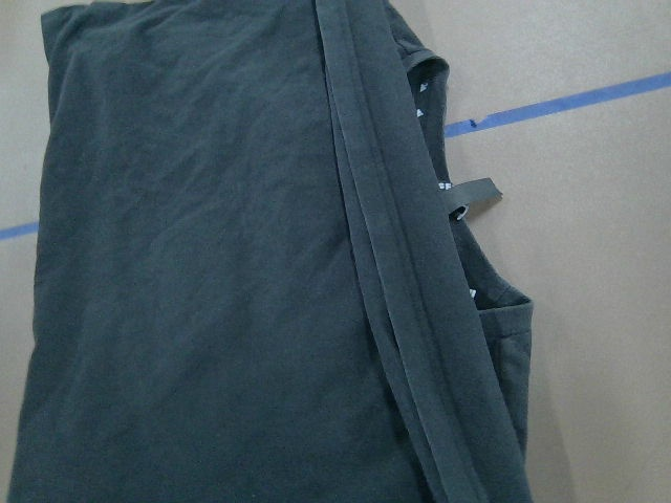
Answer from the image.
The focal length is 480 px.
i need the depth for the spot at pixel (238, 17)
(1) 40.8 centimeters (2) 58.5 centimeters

1

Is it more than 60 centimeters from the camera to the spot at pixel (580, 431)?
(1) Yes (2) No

2

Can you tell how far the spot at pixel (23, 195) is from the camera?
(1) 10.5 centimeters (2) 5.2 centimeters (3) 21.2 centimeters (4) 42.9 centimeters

4

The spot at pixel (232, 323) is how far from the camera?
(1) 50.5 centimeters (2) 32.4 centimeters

2

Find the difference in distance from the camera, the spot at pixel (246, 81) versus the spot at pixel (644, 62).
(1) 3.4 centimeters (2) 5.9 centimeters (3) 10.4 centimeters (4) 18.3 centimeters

2

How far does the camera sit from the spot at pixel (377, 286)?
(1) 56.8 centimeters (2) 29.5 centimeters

2

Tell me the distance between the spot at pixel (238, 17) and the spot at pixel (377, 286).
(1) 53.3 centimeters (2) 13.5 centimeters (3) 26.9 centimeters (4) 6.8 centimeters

3

